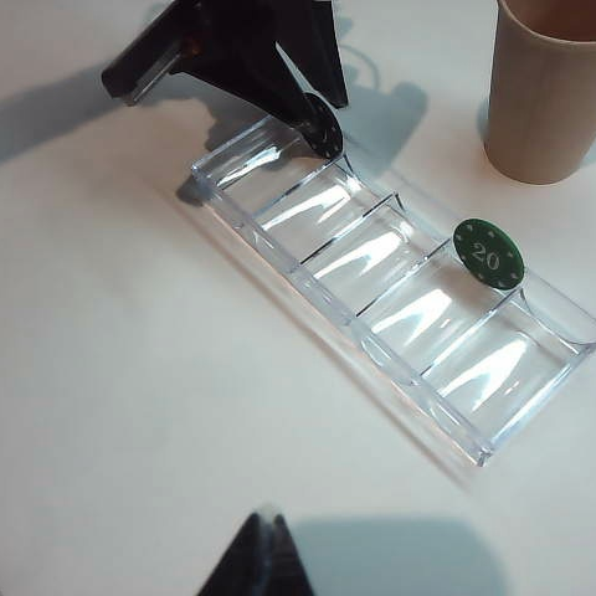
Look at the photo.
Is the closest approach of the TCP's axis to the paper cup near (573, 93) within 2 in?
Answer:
No.
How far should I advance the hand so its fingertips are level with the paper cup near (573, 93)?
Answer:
Roughly 8.0 in.
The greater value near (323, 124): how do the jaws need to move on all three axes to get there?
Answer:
0.2 in to the right, then 0.1 in up, then 9.6 in forward.
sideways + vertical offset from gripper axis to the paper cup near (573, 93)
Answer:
4.6 in to the right, then 1.0 in up.
